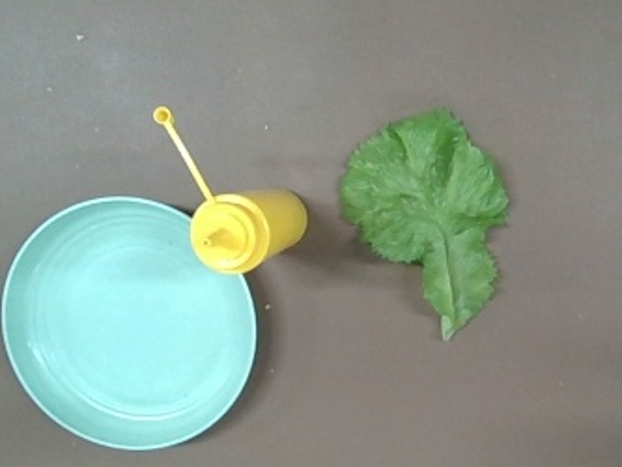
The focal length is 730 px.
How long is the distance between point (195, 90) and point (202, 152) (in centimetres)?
4.6

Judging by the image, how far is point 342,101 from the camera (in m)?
0.560

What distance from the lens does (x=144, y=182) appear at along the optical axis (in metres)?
0.591

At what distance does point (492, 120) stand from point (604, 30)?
10.5 centimetres

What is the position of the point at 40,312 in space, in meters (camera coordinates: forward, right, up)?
(0.601, -0.211, -0.064)

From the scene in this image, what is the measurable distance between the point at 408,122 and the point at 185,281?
8.33 inches

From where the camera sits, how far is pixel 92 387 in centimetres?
60.3

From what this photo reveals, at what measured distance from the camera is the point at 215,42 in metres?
0.573

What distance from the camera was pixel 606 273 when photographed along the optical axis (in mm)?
533

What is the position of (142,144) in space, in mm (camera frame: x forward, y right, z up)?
(589, -127, 67)

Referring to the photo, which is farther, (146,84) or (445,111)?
(146,84)

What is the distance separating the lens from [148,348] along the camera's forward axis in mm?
594

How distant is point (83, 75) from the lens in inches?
23.35

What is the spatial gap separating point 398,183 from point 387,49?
0.330ft

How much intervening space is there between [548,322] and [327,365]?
0.178 metres

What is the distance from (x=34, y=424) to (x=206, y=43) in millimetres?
340

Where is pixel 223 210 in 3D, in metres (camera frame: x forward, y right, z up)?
(0.424, -0.048, 0.012)

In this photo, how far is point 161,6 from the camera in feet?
1.897

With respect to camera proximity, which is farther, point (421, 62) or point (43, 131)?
point (43, 131)

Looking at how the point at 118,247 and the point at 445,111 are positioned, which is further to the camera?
the point at 118,247

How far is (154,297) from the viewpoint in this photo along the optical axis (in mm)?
590
